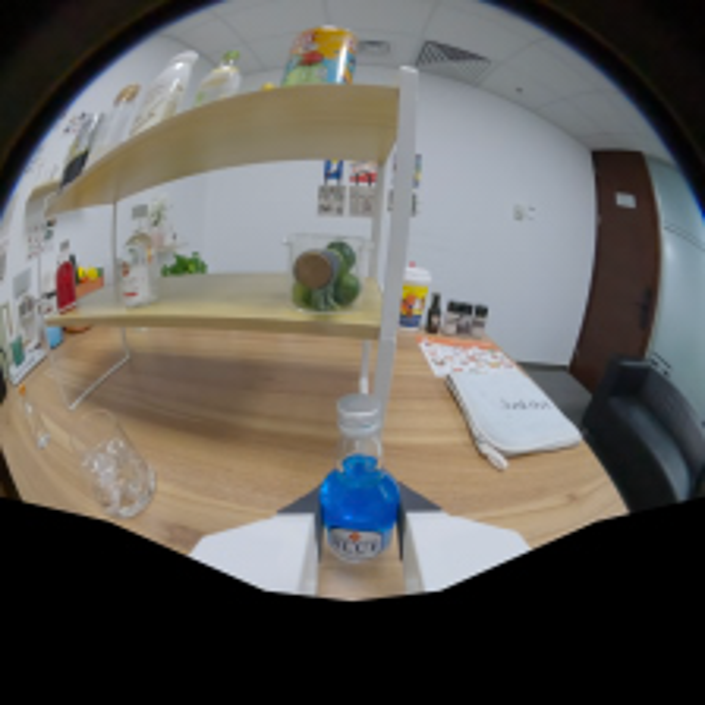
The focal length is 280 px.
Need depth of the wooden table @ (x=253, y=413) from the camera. approximately 13.0 inches
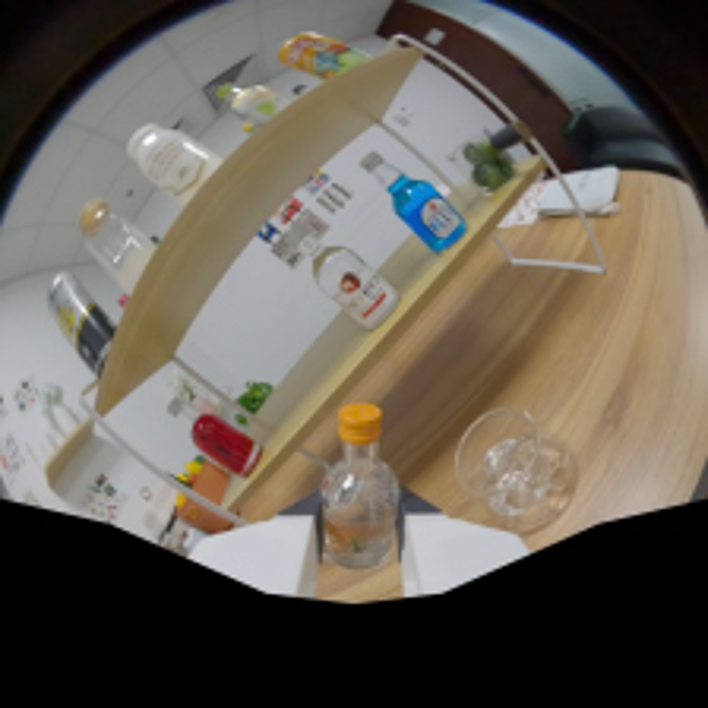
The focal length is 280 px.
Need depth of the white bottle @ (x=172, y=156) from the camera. approximately 5.3 inches
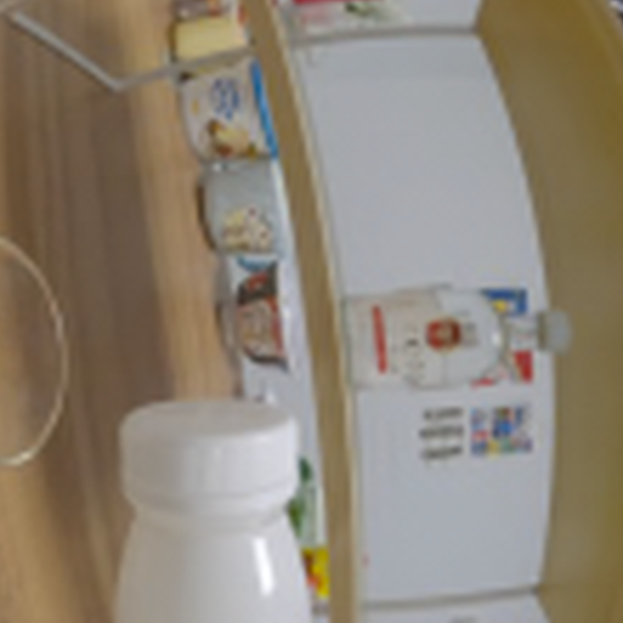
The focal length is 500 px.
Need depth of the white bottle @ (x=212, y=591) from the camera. approximately 3.2 inches
